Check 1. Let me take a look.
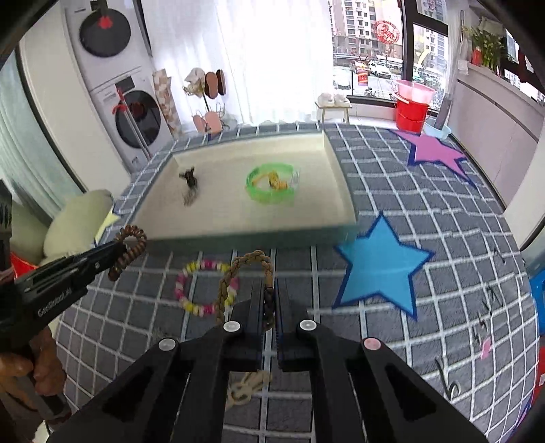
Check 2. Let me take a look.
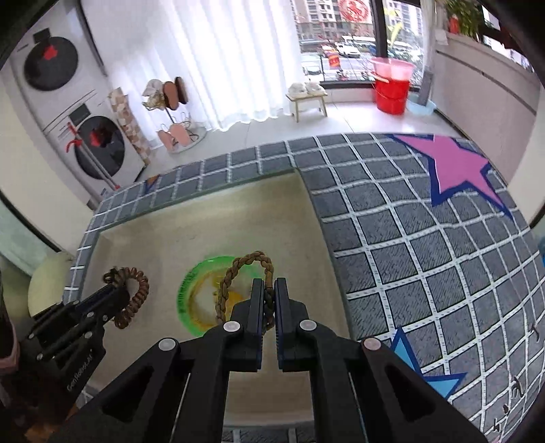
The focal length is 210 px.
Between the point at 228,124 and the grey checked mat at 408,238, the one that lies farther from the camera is the point at 228,124.
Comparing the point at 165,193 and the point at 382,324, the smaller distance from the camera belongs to the point at 382,324.
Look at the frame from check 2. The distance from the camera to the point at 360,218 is 19.2 cm.
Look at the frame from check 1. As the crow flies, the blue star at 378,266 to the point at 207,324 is 18.2 cm.
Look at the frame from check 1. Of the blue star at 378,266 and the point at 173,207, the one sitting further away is the point at 173,207.
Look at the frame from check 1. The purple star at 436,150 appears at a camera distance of 30.7 cm.
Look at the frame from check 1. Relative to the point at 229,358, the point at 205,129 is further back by 160.3 cm.
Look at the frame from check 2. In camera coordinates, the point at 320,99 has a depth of 128.8 cm.
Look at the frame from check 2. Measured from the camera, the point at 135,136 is 137.4 cm away.
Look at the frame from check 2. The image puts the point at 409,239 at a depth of 16.5 cm.
